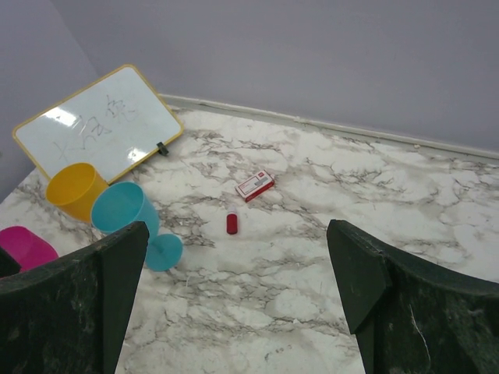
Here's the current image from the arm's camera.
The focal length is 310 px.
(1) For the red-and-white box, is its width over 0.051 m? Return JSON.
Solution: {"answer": false}
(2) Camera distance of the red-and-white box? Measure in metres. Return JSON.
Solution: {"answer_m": 0.606}
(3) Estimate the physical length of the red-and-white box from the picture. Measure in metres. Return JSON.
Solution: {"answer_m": 0.072}
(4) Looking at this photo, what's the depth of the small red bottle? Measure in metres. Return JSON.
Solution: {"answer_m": 0.591}
